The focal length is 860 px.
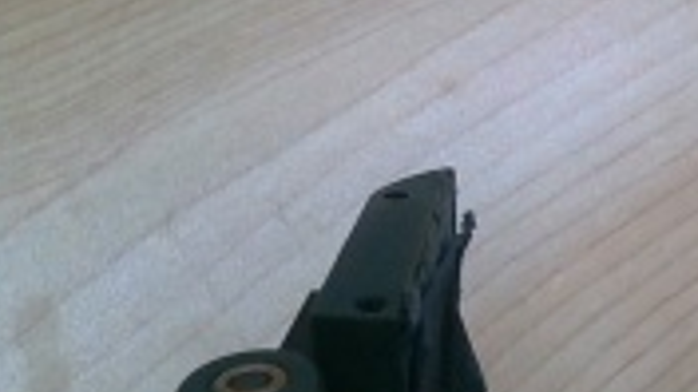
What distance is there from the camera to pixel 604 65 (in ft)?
0.54

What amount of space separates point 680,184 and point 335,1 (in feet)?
0.24

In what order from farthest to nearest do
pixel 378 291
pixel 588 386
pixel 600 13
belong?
pixel 600 13 > pixel 588 386 > pixel 378 291

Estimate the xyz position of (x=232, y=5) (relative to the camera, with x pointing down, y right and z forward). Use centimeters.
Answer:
(-3.3, -1.9, 15.9)

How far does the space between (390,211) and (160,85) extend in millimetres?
68

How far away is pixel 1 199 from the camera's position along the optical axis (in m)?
0.14

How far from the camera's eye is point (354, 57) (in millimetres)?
158

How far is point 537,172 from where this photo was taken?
155 mm

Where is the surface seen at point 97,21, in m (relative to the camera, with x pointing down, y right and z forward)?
(-0.029, -0.040, 0.155)

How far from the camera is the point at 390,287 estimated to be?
0.08 metres

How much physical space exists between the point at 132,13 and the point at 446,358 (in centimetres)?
9.2

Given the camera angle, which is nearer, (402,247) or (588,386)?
(402,247)

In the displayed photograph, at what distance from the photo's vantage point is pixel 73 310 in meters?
0.14

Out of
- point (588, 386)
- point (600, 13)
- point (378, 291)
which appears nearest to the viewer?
point (378, 291)

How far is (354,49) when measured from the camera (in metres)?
0.16

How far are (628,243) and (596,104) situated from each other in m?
0.03

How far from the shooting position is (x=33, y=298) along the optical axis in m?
0.14

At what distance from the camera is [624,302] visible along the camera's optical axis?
0.487ft

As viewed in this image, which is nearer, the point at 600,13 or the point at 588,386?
the point at 588,386

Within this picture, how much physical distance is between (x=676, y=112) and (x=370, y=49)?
6.0 centimetres

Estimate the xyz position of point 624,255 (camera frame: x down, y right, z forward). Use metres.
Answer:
(0.011, 0.050, 0.151)
